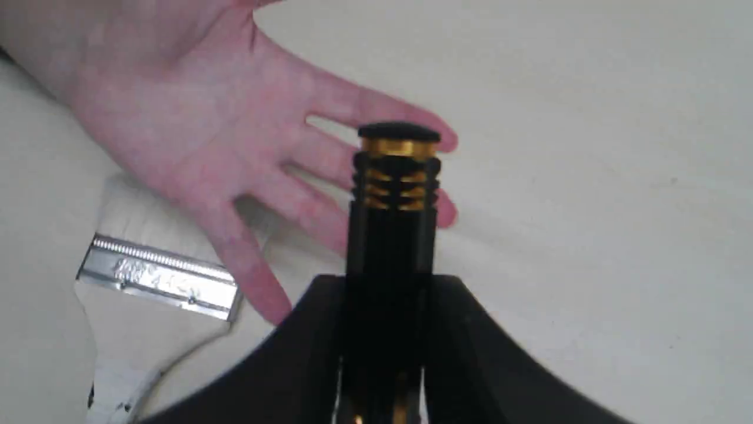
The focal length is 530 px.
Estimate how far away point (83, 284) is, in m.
0.306
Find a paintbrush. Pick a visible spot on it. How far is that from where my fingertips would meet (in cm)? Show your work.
Where the fingertips would meet: pixel (386, 314), depth: about 12.1 cm
Paintbrush: pixel (157, 292), depth: about 30.2 cm
Ahead = object depth - fingertip depth = 30.2 - 12.1 = 18.1 cm
Right of the fingertips: about -12.7 cm
Down from the fingertips: about 2.7 cm
Straight-line distance = sqrt(ahead^2 + right^2 + down^2) = sqrt(18.1^2 + (-12.7)^2 + 2.7^2) = 22.3 cm
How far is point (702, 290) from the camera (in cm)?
30.2
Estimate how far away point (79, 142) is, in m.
0.339
